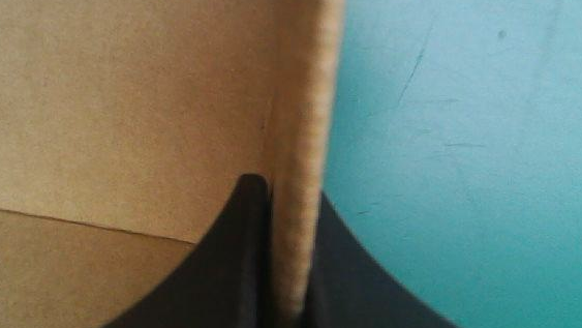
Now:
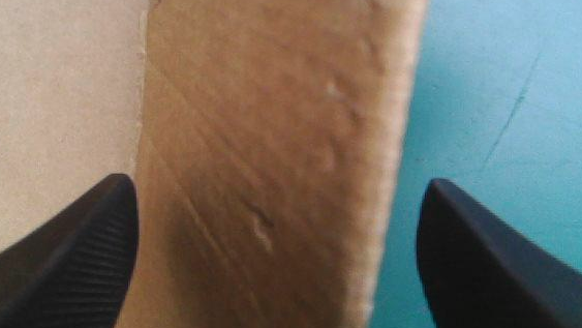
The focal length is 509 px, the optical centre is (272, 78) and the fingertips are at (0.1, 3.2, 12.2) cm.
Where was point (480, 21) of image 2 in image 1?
[392, 4]
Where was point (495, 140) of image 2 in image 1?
[405, 85]
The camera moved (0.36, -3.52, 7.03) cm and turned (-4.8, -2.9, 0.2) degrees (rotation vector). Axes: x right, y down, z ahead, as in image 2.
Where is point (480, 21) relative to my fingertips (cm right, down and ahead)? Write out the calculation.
Same point in image 1: (392, 4)
Lens distortion: small
Without the rotation = (392, 4) rotated by (4.8, 2.9, -0.2) degrees = (421, -42)
Disparity in y = -42 - 21 = -63 px
Pixels from centre = -42 - 78 = -120 px
Depth = (focal length · move down - pixels from centre · move ahead) / disparity = (509 · (-3.52) - (-120) · 7.03) / (-63) = (-1791.68 - (-843.6)) / (-63) = -948.08 / (-63) = 15.0 cm
Right of the camera = (x - centre x) · depth / focal length = (480 - 272) · 15.0 / 509 = 6.1 cm
Down from the camera = (y - centre y) · depth / focal length = (21 - 78) · 15.0 / 509 = -1.7 cm
Offset = (right, down, depth) - fingertips = (6.1, -1.7, 15.0) - (0.1, 3.2, 12.2) = (6.0, -4.9, 2.8) cm
Between the fingers? no
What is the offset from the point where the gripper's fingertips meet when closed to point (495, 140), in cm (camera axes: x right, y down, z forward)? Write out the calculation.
Same point in image 1: (405, 85)
Lens distortion: small
Without the rotation = (405, 85) rotated by (4.8, 2.9, -0.2) degrees = (433, 42)
Disparity in y = 42 - 140 = -98 px
Pixels from centre = 42 - 78 = -36 px
Depth = (focal length · move down - pixels from centre · move ahead) / disparity = (509 · (-3.52) - (-36) · 7.03) / (-98) = (-1791.68 - (-253.08)) / (-98) = -1538.6 / (-98) = 15.7 cm
Right of the camera = (x - centre x) · depth / focal length = (495 - 272) · 15.7 / 509 = 6.9 cm
Down from the camera = (y - centre y) · depth / focal length = (140 - 78) · 15.7 / 509 = 1.9 cm
Offset = (right, down, depth) - fingertips = (6.9, 1.9, 15.7) - (0.1, 3.2, 12.2) = (6.8, -1.3, 3.5) cm
Between the fingers? no
